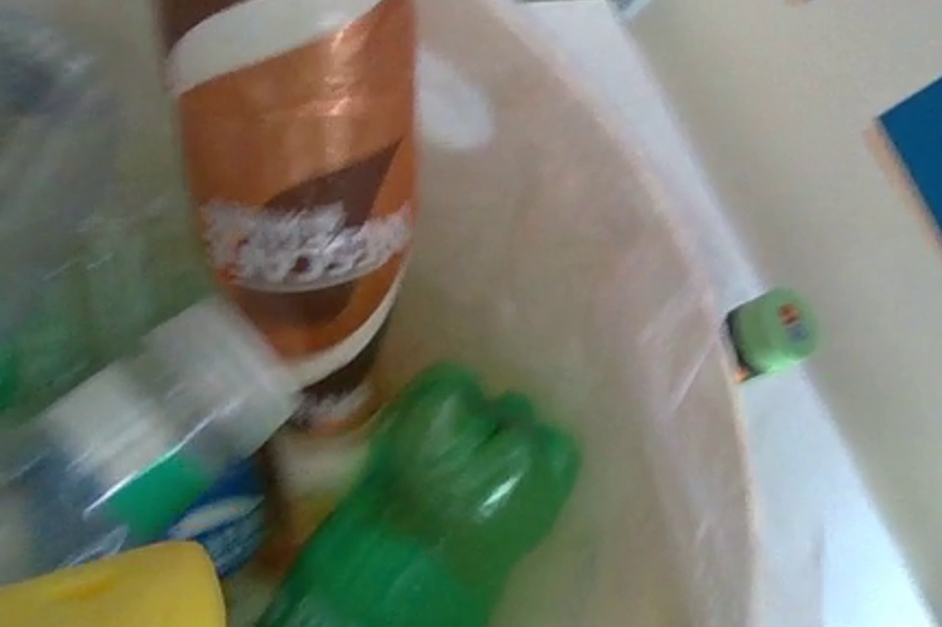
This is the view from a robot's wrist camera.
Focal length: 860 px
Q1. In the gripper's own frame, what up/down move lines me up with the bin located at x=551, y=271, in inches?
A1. down: 1.5

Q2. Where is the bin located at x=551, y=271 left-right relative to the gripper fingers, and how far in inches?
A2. left: 0.4

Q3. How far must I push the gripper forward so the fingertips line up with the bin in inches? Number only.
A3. 6.1

